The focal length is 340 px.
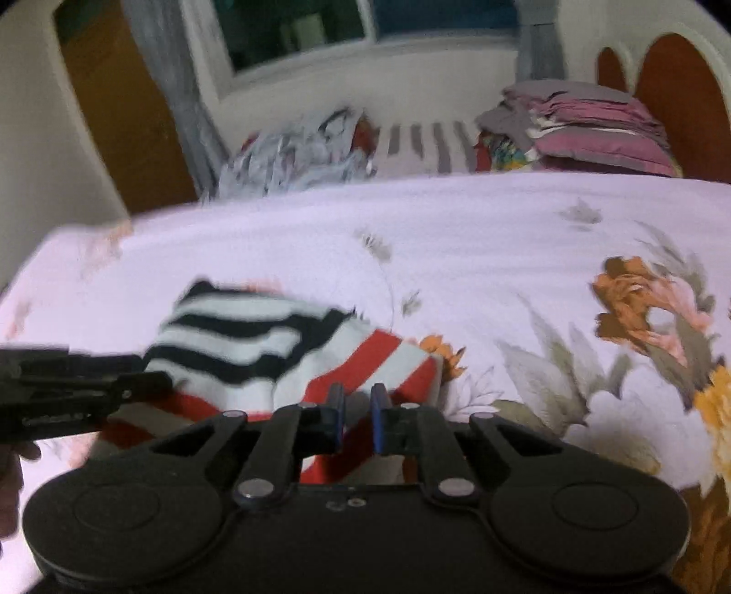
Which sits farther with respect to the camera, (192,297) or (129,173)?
(129,173)

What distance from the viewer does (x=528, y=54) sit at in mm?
1126

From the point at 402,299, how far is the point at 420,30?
5.612ft

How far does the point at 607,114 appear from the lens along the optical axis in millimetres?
604

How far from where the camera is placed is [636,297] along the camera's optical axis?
21.5 centimetres

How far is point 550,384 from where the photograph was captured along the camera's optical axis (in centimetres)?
19.5

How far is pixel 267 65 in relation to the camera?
1.446 meters

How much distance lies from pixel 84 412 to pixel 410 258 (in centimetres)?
28.0

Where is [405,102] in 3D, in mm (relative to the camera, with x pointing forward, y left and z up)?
(1486, -234, 1061)

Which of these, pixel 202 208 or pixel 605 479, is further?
pixel 202 208

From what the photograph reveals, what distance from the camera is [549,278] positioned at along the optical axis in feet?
0.837

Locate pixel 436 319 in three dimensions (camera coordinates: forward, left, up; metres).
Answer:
(0.256, -0.059, -0.006)

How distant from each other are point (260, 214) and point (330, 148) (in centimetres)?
94.4

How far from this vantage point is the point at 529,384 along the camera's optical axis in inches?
7.86

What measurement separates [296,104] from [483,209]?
1.652 metres

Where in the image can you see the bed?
(457, 256)

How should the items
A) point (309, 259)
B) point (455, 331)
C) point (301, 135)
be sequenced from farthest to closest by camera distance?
point (301, 135) > point (309, 259) > point (455, 331)

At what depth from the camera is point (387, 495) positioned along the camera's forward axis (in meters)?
0.056
